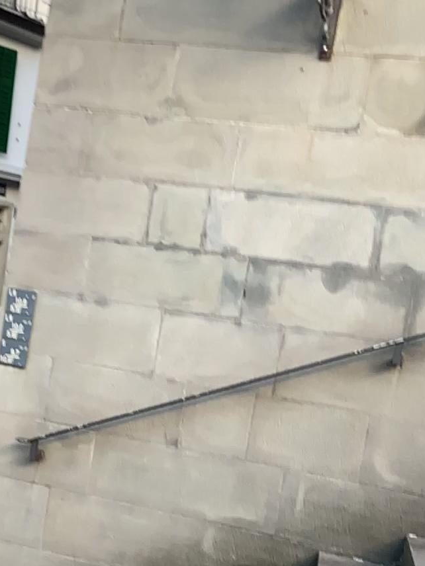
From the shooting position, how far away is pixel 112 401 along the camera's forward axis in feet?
15.3

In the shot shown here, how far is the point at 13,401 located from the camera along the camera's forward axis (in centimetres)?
481

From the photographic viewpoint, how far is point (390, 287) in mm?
4353

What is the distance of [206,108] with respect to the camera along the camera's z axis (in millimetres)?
4631

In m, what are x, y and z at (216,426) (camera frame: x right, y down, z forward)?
(0.02, 0.62, 4.52)

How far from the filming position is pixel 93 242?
4746mm

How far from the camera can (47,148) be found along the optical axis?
15.9 ft

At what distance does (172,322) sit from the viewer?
15.1ft

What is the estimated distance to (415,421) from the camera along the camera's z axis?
428cm

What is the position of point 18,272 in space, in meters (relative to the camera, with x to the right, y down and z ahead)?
(-0.89, -0.05, 4.86)

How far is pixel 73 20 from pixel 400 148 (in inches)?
62.4

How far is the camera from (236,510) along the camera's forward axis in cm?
448

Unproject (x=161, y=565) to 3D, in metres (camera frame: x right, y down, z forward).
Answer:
(-0.22, 1.23, 4.55)
